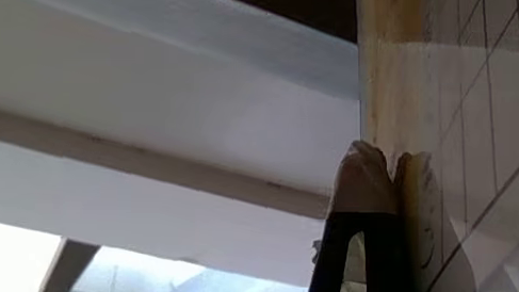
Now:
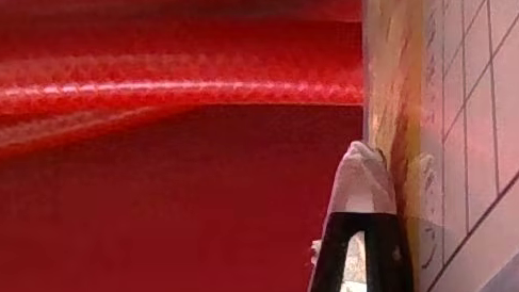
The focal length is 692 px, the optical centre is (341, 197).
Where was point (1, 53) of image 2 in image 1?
out of view
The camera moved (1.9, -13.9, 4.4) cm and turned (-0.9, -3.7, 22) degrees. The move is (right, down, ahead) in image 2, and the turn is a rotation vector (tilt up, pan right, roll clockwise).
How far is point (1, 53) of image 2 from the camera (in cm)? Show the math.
Match in image 1: out of view, so can't triangulate
Depth by eye ≈ 16.0 cm
